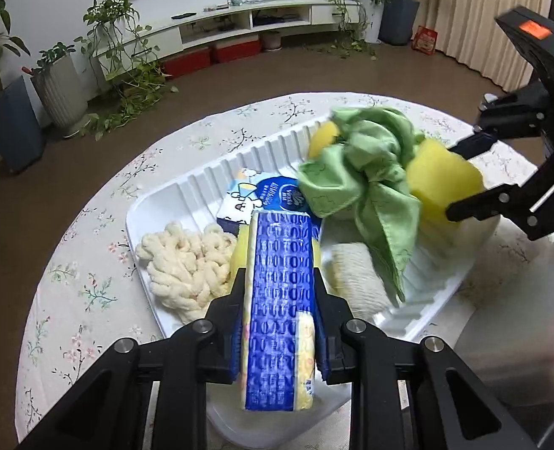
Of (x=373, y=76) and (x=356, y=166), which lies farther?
(x=373, y=76)

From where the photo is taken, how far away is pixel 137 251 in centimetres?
15.3

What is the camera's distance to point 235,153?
8.46 inches

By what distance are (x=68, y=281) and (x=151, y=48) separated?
1477mm

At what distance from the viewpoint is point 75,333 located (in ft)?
0.486

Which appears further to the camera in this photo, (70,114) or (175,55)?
(175,55)

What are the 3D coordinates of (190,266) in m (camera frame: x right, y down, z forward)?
(-0.050, 0.025, 0.145)

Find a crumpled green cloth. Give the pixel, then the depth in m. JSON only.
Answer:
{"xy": [366, 160], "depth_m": 0.152}

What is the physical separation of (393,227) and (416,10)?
2.852m

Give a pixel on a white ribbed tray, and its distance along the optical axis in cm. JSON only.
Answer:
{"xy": [236, 160], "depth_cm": 21.6}

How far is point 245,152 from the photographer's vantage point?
21.7 cm

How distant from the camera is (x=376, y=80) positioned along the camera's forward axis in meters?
1.361

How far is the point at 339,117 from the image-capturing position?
174 mm

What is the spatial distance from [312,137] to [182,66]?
1639mm

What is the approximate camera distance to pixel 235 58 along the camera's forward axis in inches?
61.38

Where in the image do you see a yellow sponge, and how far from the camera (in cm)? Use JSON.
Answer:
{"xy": [442, 181], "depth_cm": 16.9}

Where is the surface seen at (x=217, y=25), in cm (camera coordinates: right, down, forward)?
(-42.1, -139.9, 140.1)

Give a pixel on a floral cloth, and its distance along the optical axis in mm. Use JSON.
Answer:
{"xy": [79, 278], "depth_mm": 176}

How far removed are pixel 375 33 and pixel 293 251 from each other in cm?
257.7

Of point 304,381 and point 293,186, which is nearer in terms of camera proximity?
point 304,381

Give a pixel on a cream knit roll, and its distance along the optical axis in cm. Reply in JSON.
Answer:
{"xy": [358, 278], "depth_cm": 15.4}

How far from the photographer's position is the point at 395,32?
175.7 cm

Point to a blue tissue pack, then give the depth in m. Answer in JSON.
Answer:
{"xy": [278, 304], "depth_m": 0.088}
